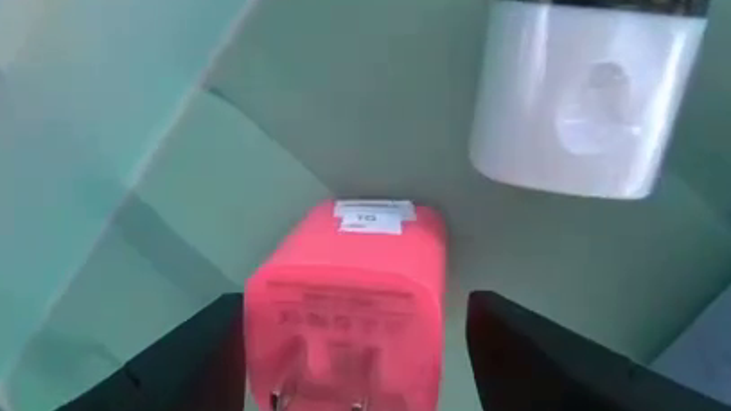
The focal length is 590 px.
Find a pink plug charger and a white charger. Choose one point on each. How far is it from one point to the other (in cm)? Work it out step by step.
Pink plug charger: pixel (345, 313), depth ≈ 9.3 cm
White charger: pixel (590, 79), depth ≈ 8.2 cm
Gap in the image plane ≈ 4.8 cm
Depth gap = 9.3 − 8.2 = 1.1 cm
Straight-line distance = √(gap in the image plane² + depth gap²) = √(4.8² + 1.1²) = 4.9 cm
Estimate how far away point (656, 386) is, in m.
0.07
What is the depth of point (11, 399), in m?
0.18
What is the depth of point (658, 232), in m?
0.12
